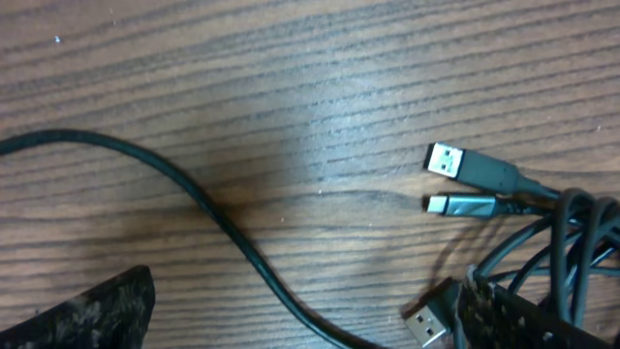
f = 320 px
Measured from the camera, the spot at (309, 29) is 128 mm away.
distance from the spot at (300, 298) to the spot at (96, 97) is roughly 114 mm
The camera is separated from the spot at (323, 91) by 130 mm.
